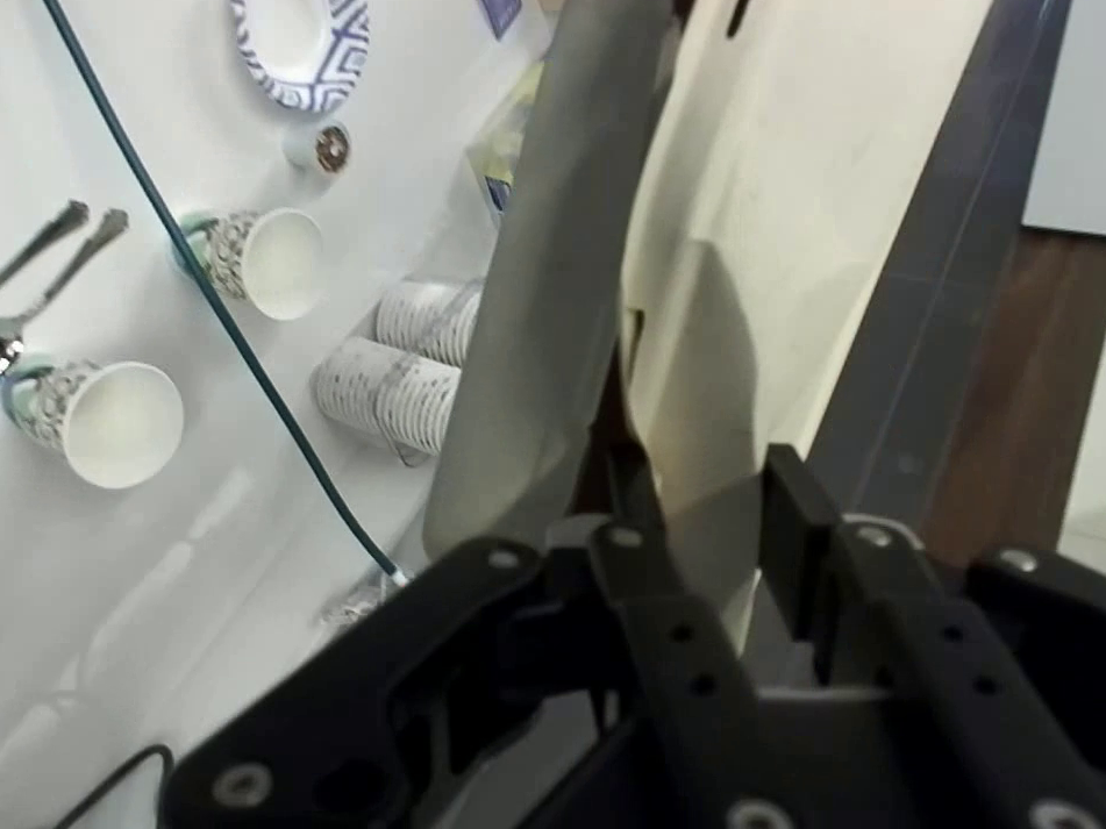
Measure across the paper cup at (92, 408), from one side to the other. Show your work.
Real size ~ 8.1 cm
Edge pixels: (92, 482), (93, 363)
Size in the image = sqrt((93 - 92)**2 + (482 - 363)**2) = 119 px
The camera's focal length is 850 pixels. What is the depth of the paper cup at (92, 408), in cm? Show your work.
Distance = focal length * real size / size in the image = 850 * 8.1 / 119 = 57.9 cm
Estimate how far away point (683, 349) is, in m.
0.15
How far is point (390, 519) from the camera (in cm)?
90.0
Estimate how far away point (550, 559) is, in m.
0.13
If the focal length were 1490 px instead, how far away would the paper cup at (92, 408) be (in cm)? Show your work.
Distance = focal length * real size / size in the image = 1490 * 8.1 / 119 = 101.4 cm
